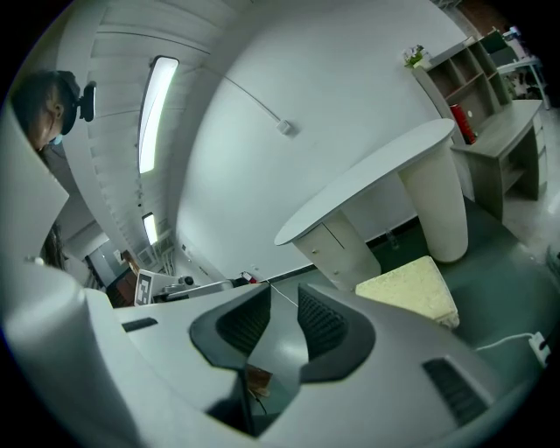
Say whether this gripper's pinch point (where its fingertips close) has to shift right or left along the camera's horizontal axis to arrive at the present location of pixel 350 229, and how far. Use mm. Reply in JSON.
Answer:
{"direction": "right", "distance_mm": 429}

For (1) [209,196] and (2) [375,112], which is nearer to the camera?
(2) [375,112]

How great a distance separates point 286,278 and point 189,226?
82.40 inches

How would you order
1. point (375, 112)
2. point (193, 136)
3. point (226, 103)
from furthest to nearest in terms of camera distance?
point (193, 136)
point (226, 103)
point (375, 112)

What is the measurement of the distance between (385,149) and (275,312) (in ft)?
6.193

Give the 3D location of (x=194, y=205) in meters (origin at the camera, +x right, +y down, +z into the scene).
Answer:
(-1.414, -0.267, 1.883)

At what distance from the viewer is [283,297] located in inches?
61.70

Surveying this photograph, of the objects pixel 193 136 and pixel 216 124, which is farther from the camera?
pixel 193 136

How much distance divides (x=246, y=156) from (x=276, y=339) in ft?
5.985

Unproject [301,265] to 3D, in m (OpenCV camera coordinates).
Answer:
(0.234, 0.558, 1.636)

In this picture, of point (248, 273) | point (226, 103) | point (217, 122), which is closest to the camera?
point (226, 103)

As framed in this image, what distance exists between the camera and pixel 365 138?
2.470 ft

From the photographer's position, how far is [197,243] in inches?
99.76

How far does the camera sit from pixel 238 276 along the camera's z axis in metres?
2.475

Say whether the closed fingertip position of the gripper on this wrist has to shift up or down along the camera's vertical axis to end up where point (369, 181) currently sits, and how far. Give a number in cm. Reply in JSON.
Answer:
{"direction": "up", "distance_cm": 21.5}

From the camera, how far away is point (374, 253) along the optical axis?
105.9cm

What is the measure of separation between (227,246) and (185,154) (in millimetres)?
1504

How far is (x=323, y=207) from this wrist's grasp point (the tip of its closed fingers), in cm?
61.8

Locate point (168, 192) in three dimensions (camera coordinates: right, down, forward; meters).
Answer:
(-2.240, -0.583, 2.083)

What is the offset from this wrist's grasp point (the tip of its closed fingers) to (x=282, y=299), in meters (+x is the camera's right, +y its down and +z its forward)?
(-0.005, 0.947, 1.452)

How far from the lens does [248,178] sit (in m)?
1.271

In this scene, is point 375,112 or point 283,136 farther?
point 283,136

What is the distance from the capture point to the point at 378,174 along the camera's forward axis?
0.447 m

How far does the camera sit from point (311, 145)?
3.021 ft

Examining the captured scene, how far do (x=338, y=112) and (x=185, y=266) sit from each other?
221.00 inches

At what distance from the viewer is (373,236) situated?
1.086m

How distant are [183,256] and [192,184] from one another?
3083mm
